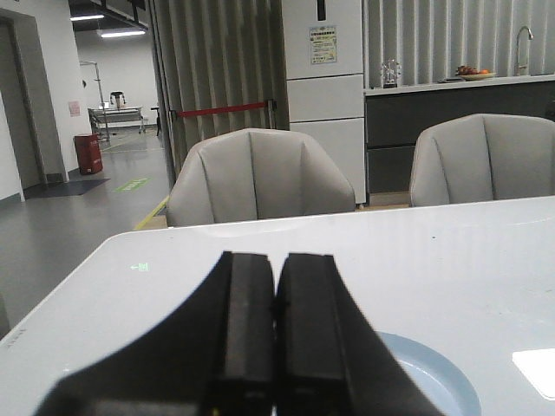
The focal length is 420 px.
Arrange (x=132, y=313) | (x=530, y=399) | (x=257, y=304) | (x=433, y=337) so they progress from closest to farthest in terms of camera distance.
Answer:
(x=257, y=304)
(x=530, y=399)
(x=433, y=337)
(x=132, y=313)

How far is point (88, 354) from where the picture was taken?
1.614 feet

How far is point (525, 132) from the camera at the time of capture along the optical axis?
109.0 cm

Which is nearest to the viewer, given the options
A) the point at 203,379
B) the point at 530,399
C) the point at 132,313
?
the point at 203,379

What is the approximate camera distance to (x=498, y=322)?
0.480 meters

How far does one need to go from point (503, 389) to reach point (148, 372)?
0.412 meters

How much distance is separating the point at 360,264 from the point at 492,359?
0.846 ft

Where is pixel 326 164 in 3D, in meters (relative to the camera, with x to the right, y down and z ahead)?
(0.131, -0.067, 1.157)

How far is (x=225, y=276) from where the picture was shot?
104 mm

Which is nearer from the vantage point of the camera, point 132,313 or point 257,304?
point 257,304

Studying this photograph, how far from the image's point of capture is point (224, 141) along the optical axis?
120.8 cm

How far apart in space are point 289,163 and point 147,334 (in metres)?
1.114

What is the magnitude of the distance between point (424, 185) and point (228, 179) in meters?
0.511

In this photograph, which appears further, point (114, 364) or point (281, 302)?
point (281, 302)

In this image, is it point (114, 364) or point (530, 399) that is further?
point (530, 399)

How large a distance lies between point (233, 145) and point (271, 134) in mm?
114

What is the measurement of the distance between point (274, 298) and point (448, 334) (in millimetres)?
437

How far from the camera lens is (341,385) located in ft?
0.229

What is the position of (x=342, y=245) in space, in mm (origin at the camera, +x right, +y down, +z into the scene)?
(112, 100, 747)

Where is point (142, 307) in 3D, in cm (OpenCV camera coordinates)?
(-18.8, 16.5, 59.3)

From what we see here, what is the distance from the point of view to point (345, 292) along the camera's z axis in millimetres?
99

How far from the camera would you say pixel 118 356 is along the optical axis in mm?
71

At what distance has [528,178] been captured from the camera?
1071mm
